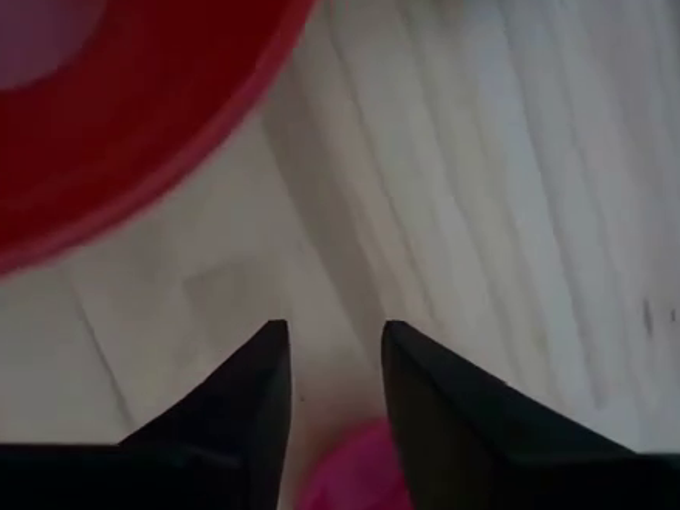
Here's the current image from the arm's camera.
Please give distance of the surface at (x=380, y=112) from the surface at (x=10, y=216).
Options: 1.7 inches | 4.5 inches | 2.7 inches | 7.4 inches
7.4 inches

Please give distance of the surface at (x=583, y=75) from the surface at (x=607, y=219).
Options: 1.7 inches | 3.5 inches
3.5 inches

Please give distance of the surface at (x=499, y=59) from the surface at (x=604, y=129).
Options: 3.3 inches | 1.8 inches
3.3 inches

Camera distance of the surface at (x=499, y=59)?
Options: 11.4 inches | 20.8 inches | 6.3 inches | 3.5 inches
11.4 inches

